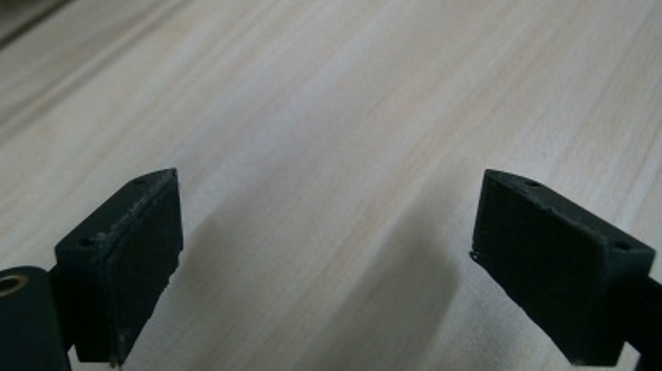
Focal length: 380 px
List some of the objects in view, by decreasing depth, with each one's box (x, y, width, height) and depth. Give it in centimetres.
black plastic object: [470, 171, 192, 195]; 7.6 cm
black plastic object: [54, 169, 129, 195]; 7.2 cm

